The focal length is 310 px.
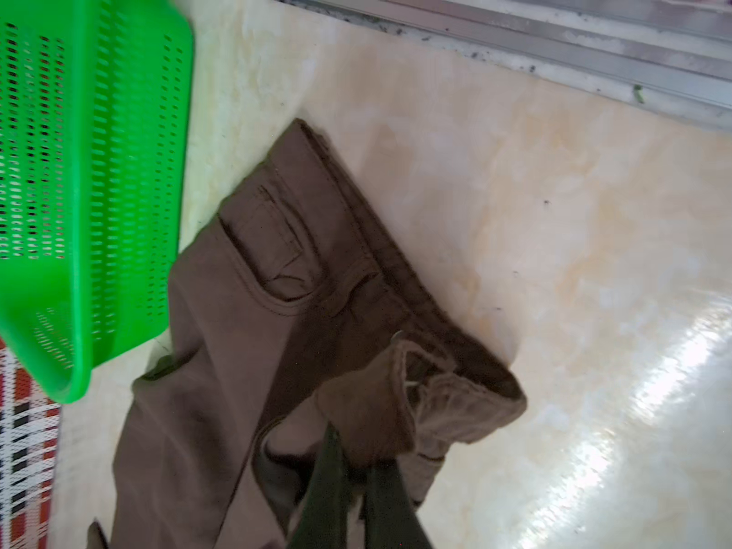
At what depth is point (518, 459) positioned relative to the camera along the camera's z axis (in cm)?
18.9

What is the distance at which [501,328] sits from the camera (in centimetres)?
18.6

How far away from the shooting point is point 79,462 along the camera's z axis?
473mm

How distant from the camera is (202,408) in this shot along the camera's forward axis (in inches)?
11.66

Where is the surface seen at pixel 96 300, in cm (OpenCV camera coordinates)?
(-22.6, 2.0, 24.8)

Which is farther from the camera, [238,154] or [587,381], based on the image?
[238,154]

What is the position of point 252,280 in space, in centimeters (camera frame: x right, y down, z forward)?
(-9.3, 0.4, 24.8)

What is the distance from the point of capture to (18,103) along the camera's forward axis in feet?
1.061

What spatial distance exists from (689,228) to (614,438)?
0.103 meters

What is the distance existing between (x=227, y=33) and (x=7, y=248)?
36.3cm

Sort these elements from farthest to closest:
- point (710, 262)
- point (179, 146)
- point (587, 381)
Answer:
point (179, 146) > point (587, 381) > point (710, 262)

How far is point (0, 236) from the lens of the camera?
34.2 cm

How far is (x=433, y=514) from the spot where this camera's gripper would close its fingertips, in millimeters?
168

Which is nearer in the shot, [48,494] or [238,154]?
[238,154]

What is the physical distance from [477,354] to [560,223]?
83mm

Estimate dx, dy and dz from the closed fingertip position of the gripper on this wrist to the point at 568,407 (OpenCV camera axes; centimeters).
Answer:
(11.5, 1.9, 8.0)

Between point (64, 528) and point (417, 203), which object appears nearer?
point (417, 203)

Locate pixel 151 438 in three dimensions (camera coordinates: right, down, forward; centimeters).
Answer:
(-24.3, 17.3, 33.8)

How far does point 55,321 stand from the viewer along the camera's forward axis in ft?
1.112

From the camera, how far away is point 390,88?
0.204 m

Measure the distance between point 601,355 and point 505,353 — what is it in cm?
4.5

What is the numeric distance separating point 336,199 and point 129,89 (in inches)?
7.35

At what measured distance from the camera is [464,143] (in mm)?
187

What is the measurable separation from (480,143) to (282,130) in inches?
6.01

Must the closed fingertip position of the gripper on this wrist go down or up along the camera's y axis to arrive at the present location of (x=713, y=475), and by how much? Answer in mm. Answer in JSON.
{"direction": "down", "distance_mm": 38}

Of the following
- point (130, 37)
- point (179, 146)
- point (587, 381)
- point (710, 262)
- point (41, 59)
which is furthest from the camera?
point (41, 59)

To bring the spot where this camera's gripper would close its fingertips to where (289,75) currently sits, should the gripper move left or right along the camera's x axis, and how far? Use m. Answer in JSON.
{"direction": "left", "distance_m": 0.056}
